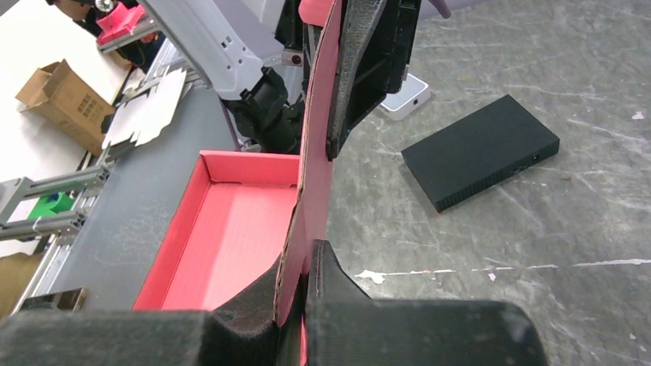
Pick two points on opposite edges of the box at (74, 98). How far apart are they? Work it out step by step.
Physical size ≈ 33.8 cm
Endpoints: (57, 125), (85, 83)
Size in pixels = √((85 − 57)² + (125 − 83)²) = 50 px
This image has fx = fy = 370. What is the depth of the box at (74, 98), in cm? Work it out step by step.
Depth = focal length × physical size ÷ size in pixels = 370 × 33.8 ÷ 50 = 250.1 cm
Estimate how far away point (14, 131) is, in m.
2.331
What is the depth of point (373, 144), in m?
0.568
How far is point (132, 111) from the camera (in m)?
0.927
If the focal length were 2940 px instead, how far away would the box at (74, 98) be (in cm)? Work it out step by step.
Depth = focal length × physical size ÷ size in pixels = 2940 × 33.8 ÷ 50 = 1987.4 cm
